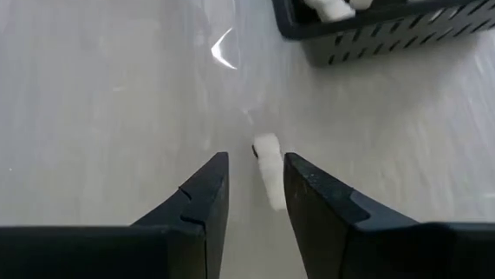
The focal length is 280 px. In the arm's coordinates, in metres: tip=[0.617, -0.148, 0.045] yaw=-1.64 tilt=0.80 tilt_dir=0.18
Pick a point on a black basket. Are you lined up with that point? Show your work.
Black basket: pixel (404, 25)
Spot straight below the gripper: (272, 183)
Gap right in the image: about 0.055 m
Gap up in the image: about 0.045 m
Image right, in the arm's axes = (cos(yaw), sin(yaw)) = (cos(-1.64), sin(-1.64)) = (-0.069, -0.998)
Image up, in the arm's axes = (-sin(yaw), cos(yaw)) = (0.998, -0.069)
Move = gap right * image right + gap up * image up = 0.055 * (-0.069, -0.998) + 0.045 * (0.998, -0.069) = (0.041, -0.058) m
New position = tip + move = (0.617, -0.148) + (0.041, -0.058) = (0.658, -0.206) m
Distance to move = sqrt(0.041^2 + (-0.058)^2) = 0.071 m
Lined up (within 0.02 m)? 0.071 >= 0.02, so no
